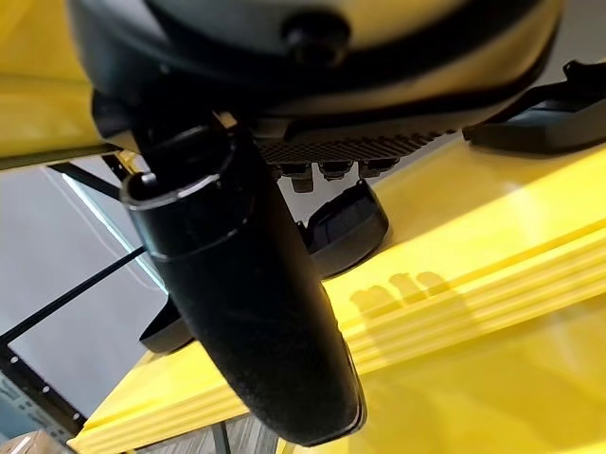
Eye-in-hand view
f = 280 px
Input: What depth would a depth sensor at the camera report for the spot at pixel <273, 425> (centimetres)? Roughly is fine. Just the number.
Output: 8
Input: What's the camera's distance to the spot at pixel <276, 347> (centimetres)? Roughly is fine. Just the number.
Output: 7
Input: What's the distance from my viewpoint to the spot at pixel <325, 323> (centimetres)? Roughly is fine. Just the number.
Output: 7
